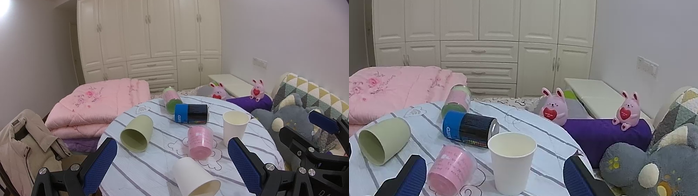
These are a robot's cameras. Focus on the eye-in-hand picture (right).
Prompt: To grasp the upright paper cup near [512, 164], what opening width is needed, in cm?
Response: About 5.9cm.

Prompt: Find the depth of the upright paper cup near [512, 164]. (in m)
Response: 0.287m from the camera.

